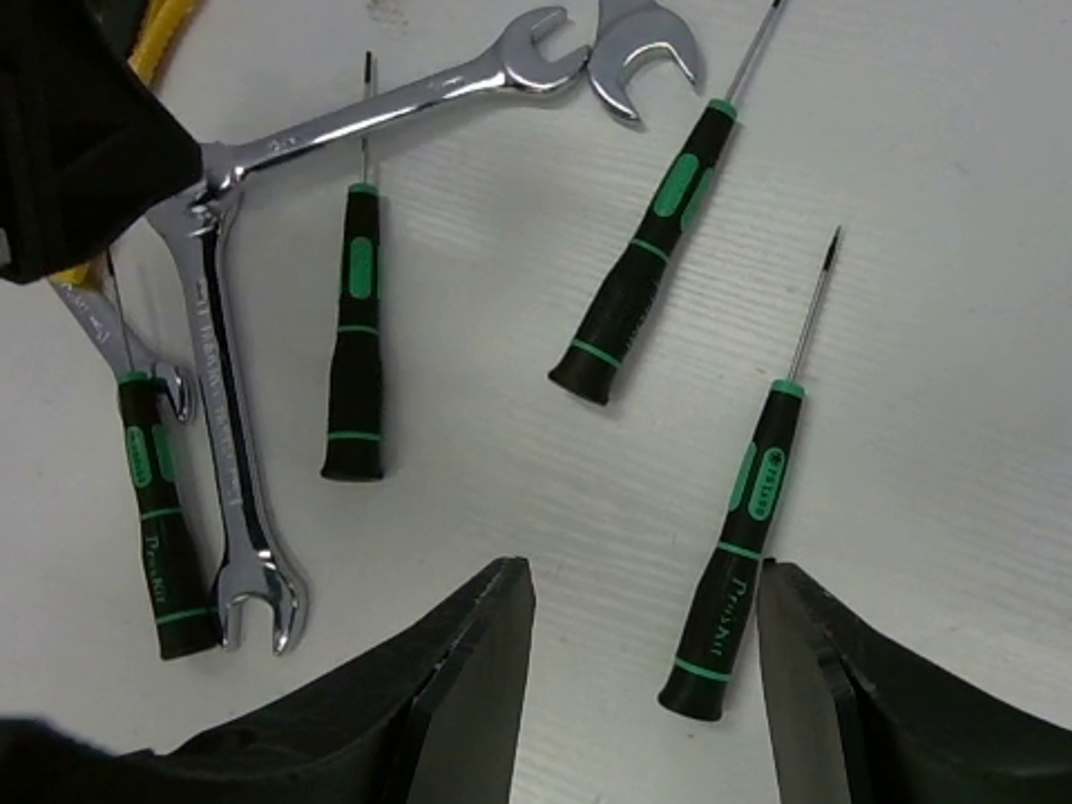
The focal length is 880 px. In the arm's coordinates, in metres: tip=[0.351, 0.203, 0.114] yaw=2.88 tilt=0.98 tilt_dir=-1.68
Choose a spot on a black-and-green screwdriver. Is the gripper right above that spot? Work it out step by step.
Black-and-green screwdriver: at (724, 595)
Where the gripper would land: (724, 568)
Gap right in the image: about 0.001 m
Gap up in the image: about -0.007 m
Image right, in the arm's axes = (cos(yaw), sin(yaw)) = (cos(2.88), sin(2.88)) = (-0.966, 0.259)
Image up, in the arm's axes = (-sin(yaw), cos(yaw)) = (-0.259, -0.966)
Move = gap right * image right + gap up * image up = 0.001 * (-0.966, 0.259) + (-0.007) * (-0.259, -0.966) = (0.001, 0.007) m
New position = tip + move = (0.351, 0.203) + (0.001, 0.007) = (0.352, 0.210) m
Distance to move = sqrt(0.001^2 + 0.007^2) = 0.007 m
Lined up (within 0.02 m)? 0.007 < 0.02, so yes
